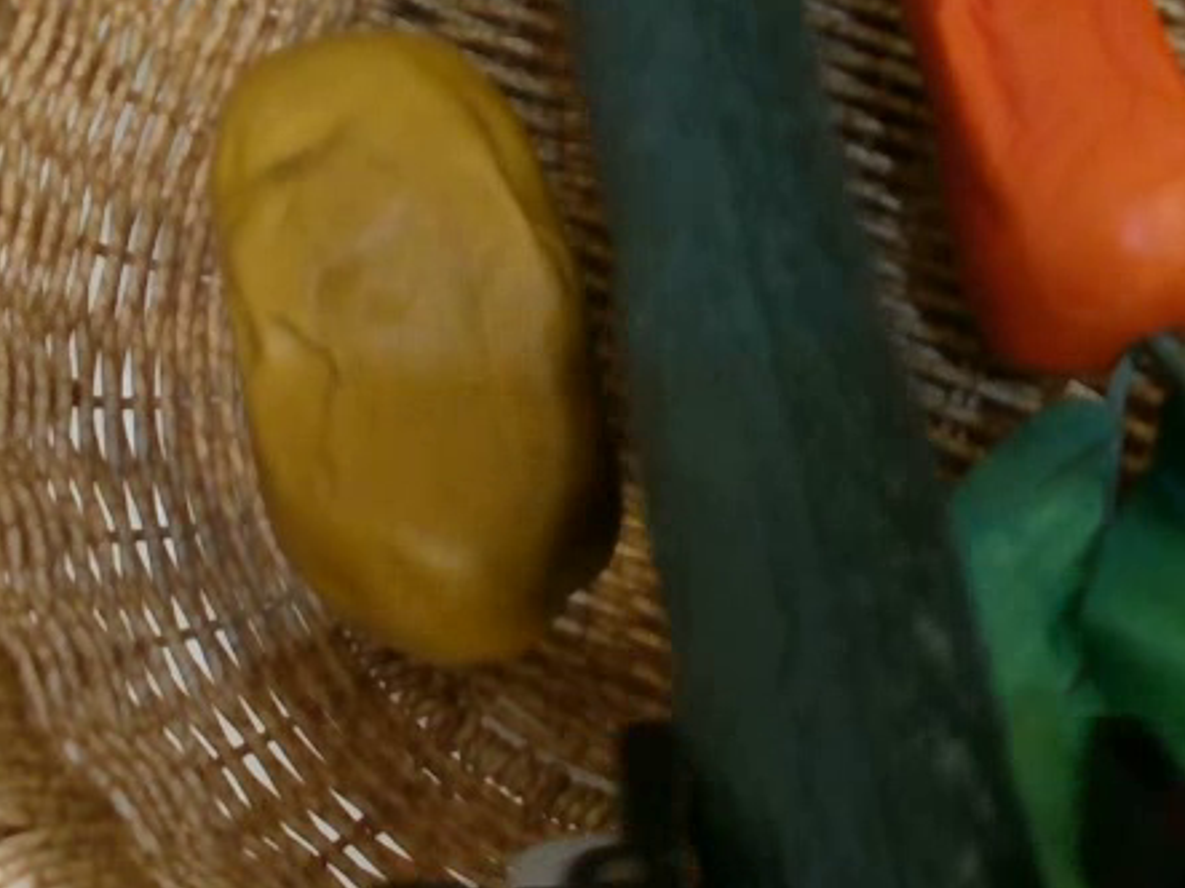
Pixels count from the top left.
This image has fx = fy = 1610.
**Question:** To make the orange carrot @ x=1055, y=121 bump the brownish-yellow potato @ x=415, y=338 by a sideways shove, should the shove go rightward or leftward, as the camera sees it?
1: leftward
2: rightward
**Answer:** 1

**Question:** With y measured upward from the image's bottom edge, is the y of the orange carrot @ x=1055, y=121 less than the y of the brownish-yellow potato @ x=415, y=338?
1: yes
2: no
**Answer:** 2

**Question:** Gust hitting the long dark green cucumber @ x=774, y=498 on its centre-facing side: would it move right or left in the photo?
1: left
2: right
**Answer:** 2

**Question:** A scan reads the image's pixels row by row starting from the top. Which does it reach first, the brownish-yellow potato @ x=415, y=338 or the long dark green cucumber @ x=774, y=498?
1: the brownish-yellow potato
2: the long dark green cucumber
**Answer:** 1

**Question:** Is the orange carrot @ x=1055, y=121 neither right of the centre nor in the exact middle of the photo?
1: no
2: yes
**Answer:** 1

